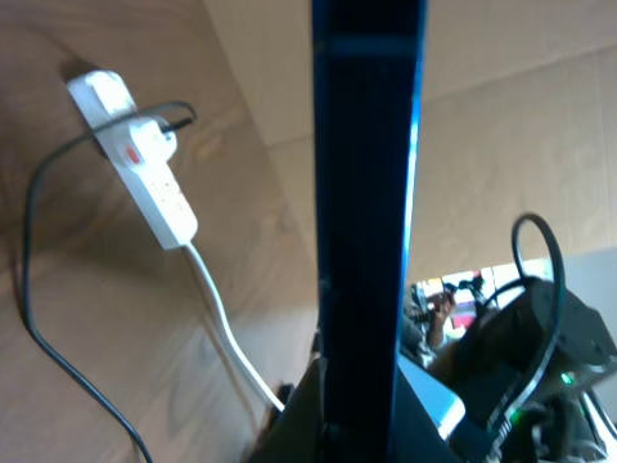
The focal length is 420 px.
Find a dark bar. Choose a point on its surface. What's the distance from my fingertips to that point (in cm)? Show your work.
Where the fingertips would meet: pixel (353, 380), depth ≈ 9.5 cm
Dark bar: pixel (368, 31), depth ≈ 4.2 cm
Ahead = object depth - fingertip depth = 4.2 - 9.5 = -5.3 cm
Right of the fingertips ≈ 0.2 cm
Down from the fingertips ≈ -5.4 cm
Total distance = sqrt(ahead^2 + right^2 + down^2) = sqrt((-5.3)^2 + 0.2^2 + (-5.4)^2) = 7.6 cm
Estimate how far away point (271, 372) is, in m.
0.698
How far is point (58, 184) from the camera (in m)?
0.386
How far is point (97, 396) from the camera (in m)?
0.371
